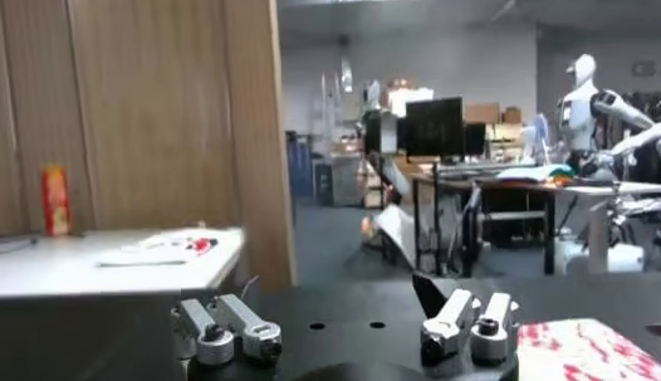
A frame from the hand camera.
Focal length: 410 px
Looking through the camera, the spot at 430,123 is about 2.312m away.
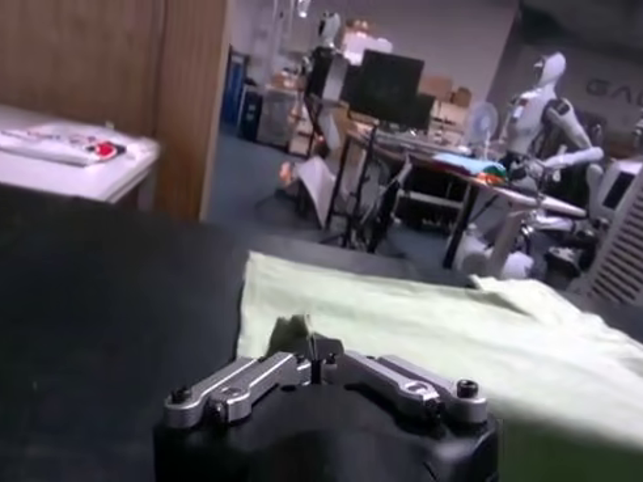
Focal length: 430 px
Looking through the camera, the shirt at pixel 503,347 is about 0.458m away.
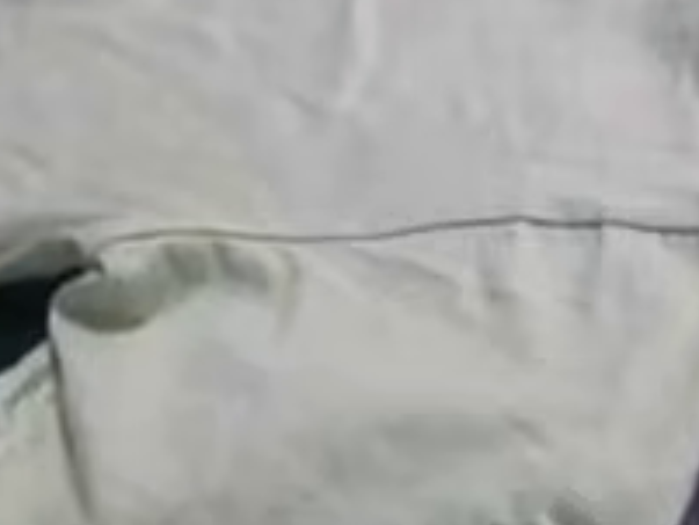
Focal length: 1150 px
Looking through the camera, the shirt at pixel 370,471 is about 0.258m away.
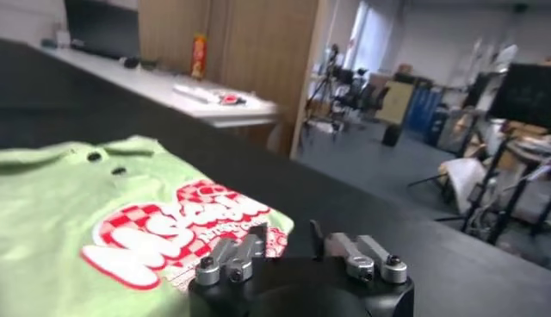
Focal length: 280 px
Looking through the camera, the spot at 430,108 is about 6.810m away.
